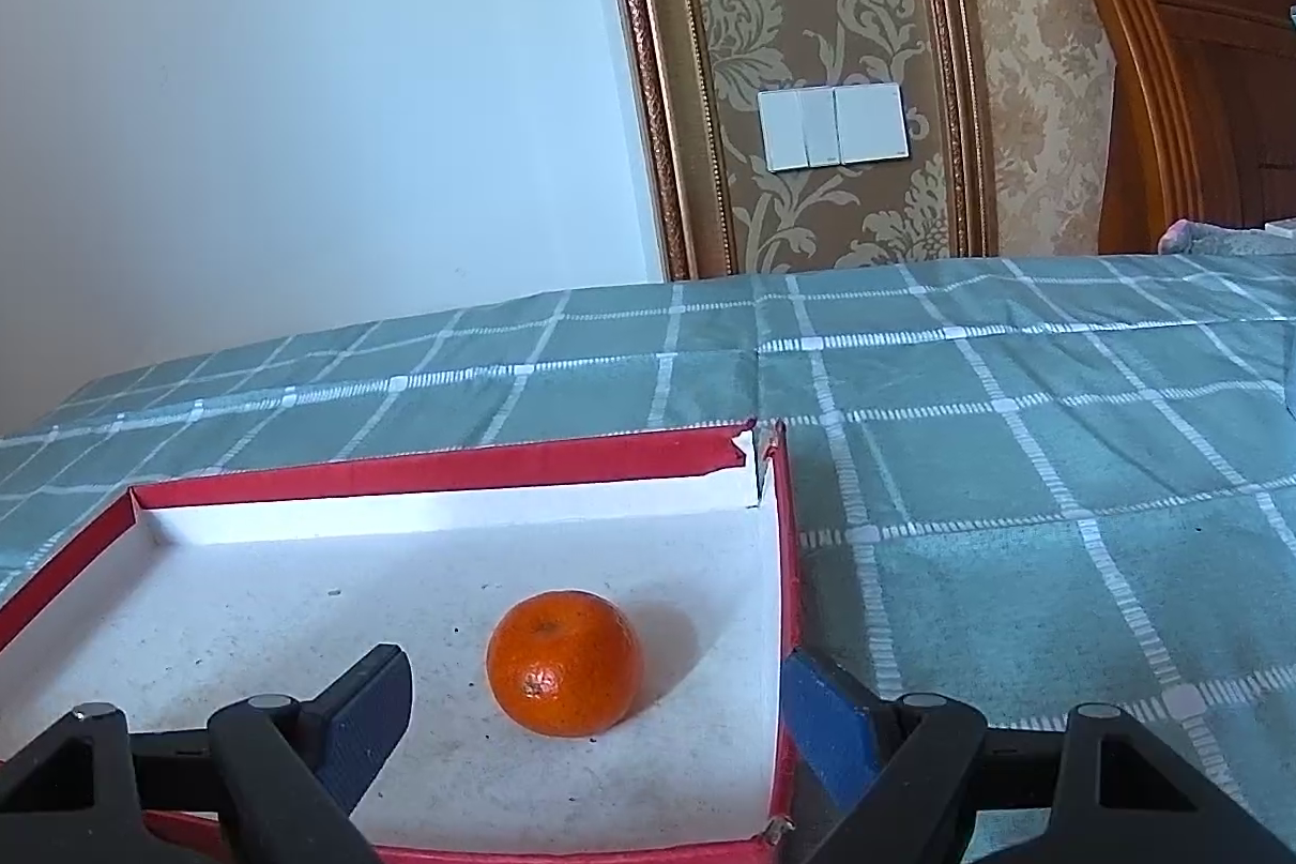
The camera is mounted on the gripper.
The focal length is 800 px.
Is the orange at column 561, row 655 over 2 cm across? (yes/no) Yes.
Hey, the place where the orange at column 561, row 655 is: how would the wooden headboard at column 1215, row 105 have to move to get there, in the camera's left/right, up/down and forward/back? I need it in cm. 85.3 cm to the left; 54.6 cm down; 55.2 cm back.
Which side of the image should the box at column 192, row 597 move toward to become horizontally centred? Right.
